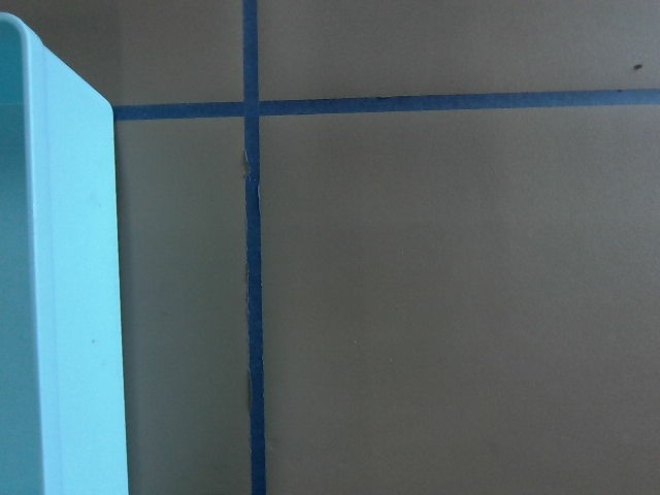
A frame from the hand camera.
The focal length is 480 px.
- i need the depth for the point at (480, 108)
A rough figure will do.
- 32 cm.
- How far away does the point at (256, 252) sit from the point where this was shot? A rough figure will do.
- 33 cm.
- Can you tell how far the point at (515, 243) is from the camera? A rough figure will do.
- 32 cm.
- Does the point at (55, 426) appear closer to the camera than the point at (335, 481) in this picture? (Y/N)
- Y.
- What's the camera depth reading for the point at (79, 428)? A rough figure will do.
- 25 cm.
